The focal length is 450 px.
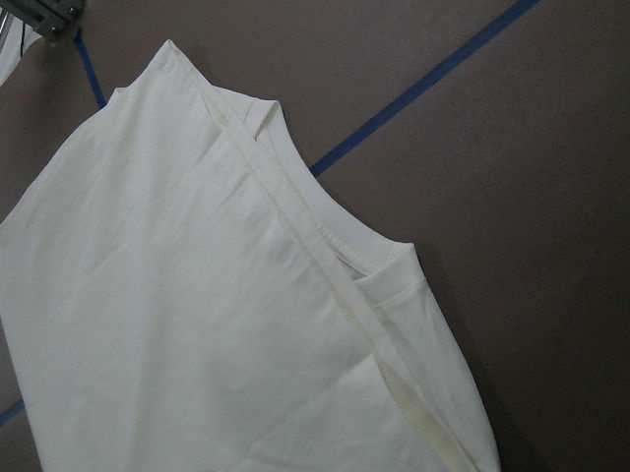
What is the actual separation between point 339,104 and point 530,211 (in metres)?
0.157

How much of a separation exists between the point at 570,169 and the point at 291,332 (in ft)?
0.649

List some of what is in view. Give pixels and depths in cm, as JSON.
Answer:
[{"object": "neckline", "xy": [340, 218], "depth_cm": 31.6}]

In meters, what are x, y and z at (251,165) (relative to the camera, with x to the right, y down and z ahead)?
(-0.051, -0.055, 0.360)

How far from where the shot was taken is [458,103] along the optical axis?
29.9 centimetres

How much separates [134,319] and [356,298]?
19.4 cm

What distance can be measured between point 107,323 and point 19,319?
0.127 metres

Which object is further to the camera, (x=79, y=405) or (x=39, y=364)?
(x=39, y=364)

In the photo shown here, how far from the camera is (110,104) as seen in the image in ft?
1.527

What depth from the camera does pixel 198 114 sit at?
0.405m

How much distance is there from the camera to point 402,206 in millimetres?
300

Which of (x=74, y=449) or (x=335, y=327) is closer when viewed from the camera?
(x=335, y=327)

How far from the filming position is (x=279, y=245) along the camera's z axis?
33.0cm

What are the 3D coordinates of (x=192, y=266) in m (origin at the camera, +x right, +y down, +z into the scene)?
(-0.098, 0.026, 0.360)

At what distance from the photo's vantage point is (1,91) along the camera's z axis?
1.890 feet

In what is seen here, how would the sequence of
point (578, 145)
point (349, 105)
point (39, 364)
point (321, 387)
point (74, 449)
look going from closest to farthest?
point (578, 145), point (321, 387), point (349, 105), point (74, 449), point (39, 364)

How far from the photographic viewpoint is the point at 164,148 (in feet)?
1.357

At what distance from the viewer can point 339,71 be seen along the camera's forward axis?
1.144 feet
